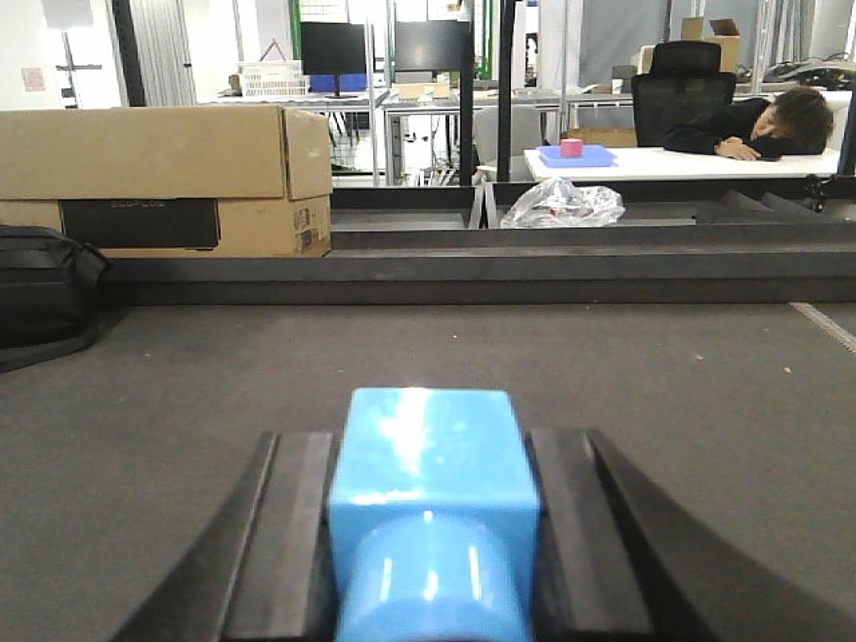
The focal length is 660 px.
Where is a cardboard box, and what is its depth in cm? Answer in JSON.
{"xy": [228, 179], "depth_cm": 95.2}
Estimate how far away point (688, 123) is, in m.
2.31
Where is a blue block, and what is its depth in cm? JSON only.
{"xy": [435, 507], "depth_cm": 8.8}
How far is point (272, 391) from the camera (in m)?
0.75
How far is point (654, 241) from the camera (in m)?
1.12
